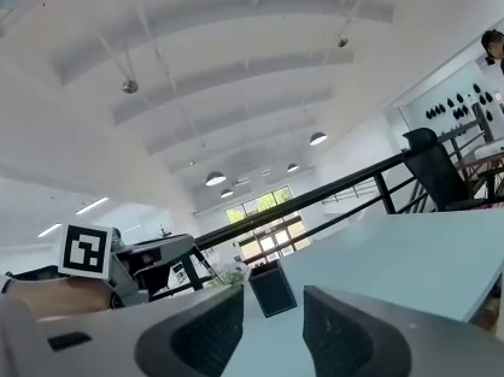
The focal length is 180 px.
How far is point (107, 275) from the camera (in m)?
0.163
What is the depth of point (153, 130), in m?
3.777
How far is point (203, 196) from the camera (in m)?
6.654
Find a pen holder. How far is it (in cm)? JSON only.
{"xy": [273, 290], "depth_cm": 43.5}
